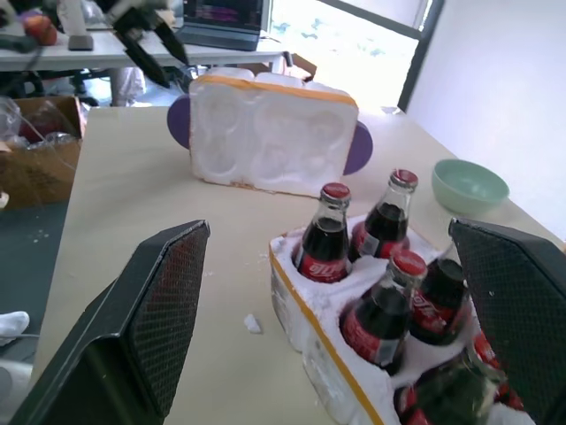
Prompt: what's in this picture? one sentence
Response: A wrist or gripper camera view of a table with glass cola bottles in a white foam holder between two black gripper fingers, with another white foam piece and a green bowl further back.

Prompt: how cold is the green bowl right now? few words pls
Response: can't tell from a photo

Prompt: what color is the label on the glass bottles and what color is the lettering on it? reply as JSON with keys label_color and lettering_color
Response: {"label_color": "red", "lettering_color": "white"}

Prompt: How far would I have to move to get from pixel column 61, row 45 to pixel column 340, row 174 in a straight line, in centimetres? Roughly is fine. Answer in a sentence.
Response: I'd say 101 cm.

